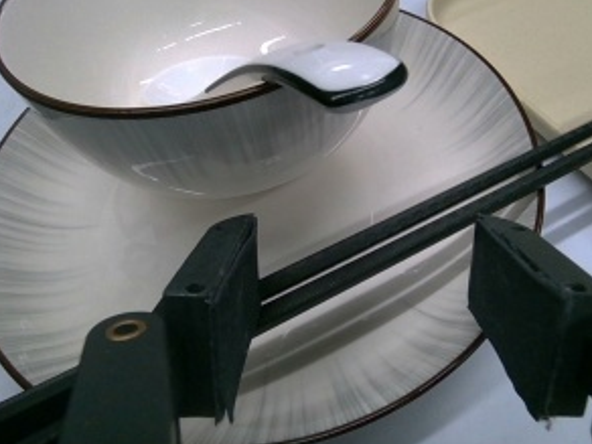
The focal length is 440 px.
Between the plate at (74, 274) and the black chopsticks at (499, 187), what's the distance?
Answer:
About 14.0 cm
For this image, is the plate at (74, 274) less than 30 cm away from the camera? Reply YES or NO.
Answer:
YES
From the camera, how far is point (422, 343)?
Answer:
About 11.6 cm
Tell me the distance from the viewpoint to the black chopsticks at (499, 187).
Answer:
About 12.6 cm
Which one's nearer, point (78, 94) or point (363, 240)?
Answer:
Point (363, 240)
